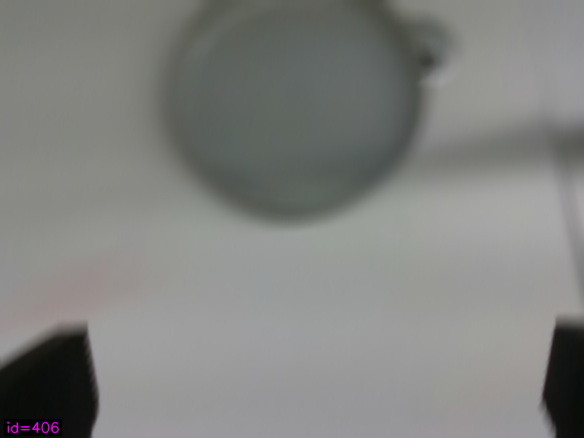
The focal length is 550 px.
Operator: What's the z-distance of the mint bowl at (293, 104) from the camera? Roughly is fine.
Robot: 41 cm
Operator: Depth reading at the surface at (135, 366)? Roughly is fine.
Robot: 35 cm
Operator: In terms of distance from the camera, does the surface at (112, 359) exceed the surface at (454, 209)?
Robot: nope
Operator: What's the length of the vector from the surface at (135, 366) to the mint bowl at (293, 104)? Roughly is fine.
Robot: 21 cm
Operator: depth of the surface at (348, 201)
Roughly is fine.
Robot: 39 cm
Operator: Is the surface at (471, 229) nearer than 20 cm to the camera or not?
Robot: nope
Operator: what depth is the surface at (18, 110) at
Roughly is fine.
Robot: 38 cm
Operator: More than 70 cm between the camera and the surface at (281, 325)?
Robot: nope
